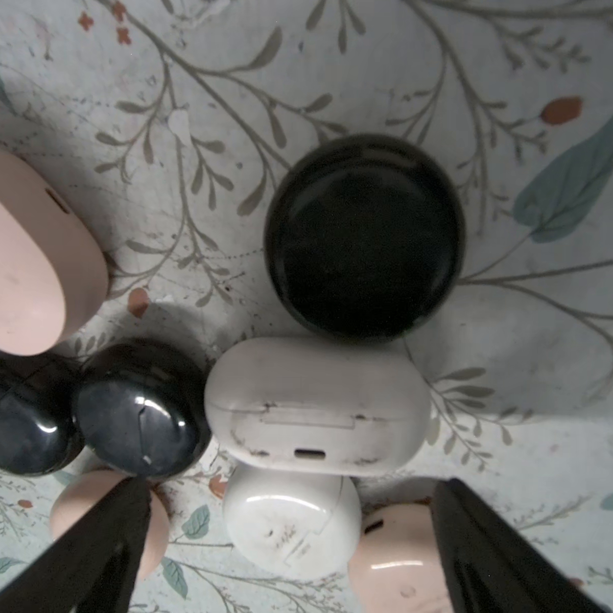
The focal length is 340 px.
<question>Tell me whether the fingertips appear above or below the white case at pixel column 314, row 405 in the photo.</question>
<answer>below</answer>
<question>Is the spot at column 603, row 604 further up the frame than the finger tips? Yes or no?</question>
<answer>no</answer>
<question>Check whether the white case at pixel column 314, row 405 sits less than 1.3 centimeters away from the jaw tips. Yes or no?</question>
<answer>no</answer>
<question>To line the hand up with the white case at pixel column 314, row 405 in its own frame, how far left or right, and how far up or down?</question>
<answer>right by 0.5 centimeters, then up by 2.1 centimeters</answer>
